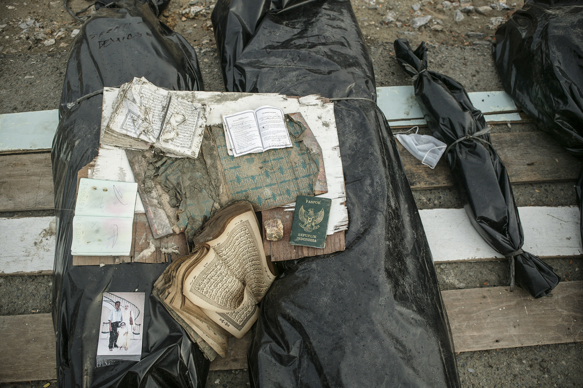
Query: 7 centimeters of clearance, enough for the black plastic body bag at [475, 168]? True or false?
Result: false
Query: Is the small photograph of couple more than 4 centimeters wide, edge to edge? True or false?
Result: true
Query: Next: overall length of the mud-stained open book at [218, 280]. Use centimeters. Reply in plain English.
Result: I'd put the mud-stained open book at [218, 280] at 34.0 centimeters.
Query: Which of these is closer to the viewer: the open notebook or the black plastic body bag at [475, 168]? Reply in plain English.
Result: The open notebook sits closer.
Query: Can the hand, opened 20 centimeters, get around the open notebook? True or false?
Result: true
